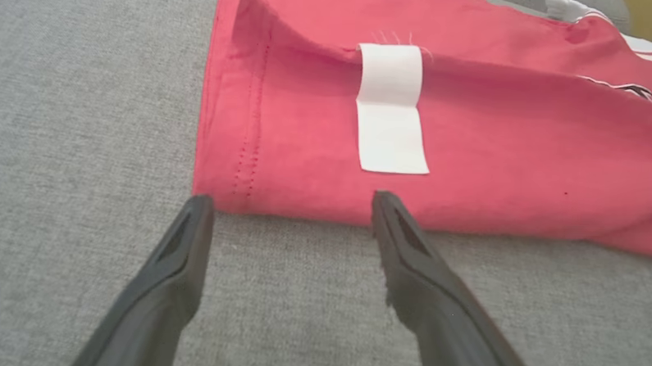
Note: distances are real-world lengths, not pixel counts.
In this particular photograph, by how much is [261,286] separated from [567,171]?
0.426ft

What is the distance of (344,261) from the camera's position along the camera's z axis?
0.14 metres

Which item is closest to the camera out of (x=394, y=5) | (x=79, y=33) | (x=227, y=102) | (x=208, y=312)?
(x=208, y=312)

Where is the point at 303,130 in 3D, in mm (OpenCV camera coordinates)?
(-8, -19, 147)

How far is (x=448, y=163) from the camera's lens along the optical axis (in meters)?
0.15

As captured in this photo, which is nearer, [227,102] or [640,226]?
[227,102]

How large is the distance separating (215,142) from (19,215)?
0.06 m

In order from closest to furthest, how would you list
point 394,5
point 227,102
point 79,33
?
point 227,102, point 79,33, point 394,5

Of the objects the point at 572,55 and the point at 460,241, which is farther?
the point at 572,55

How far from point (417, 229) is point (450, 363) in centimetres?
3.0

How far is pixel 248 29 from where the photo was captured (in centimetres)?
15.6

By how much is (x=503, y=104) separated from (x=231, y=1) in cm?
13.9

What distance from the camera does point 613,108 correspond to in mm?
195

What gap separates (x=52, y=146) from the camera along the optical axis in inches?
5.08

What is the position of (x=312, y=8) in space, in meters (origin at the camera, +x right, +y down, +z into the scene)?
(-0.008, -0.100, 0.225)

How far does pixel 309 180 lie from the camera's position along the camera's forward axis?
0.13 m

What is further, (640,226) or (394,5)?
(394,5)

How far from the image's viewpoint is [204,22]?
191 mm

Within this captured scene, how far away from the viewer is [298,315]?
4.83 inches

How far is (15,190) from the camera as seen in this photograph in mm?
117

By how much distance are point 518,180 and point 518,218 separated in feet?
0.05

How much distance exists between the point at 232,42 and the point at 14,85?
0.09 meters

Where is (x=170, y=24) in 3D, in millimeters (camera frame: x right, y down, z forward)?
(-75, -77, 184)
